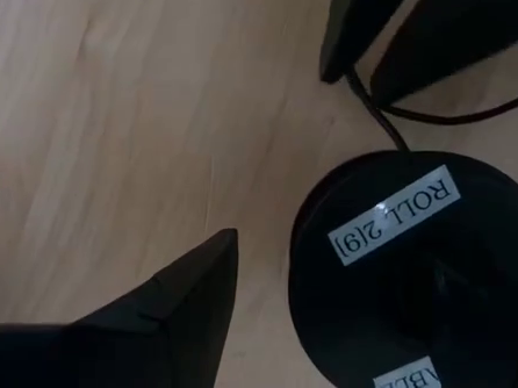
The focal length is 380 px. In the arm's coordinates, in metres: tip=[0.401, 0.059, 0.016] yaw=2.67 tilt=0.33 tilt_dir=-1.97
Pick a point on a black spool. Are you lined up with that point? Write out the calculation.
Black spool: at (423, 265)
Spot straight below the gripper: (320, 248)
Offset right in the picture ≈ 0.023 m
Offset up in the picture ≈ -0.001 m
Picture right, in the arm's axes = (cos(yaw), sin(yaw)) = (cos(2.67), sin(2.67)) = (-0.891, 0.454)
Picture up, in the arm's axes = (-sin(yaw), cos(yaw)) = (-0.454, -0.891)
Move = offset right × picture right + offset up × picture up = 0.023 × (-0.891, 0.454) + (-0.001) × (-0.454, -0.891) = (-0.020, 0.011) m
New position = tip + move = (0.401, 0.059) + (-0.020, 0.011) = (0.381, 0.070) m
Length of the move = √((-0.020)² + 0.011²) = 0.023 m
Lined up (within 0.02 m)? 0.023 ≥ 0.02, so no
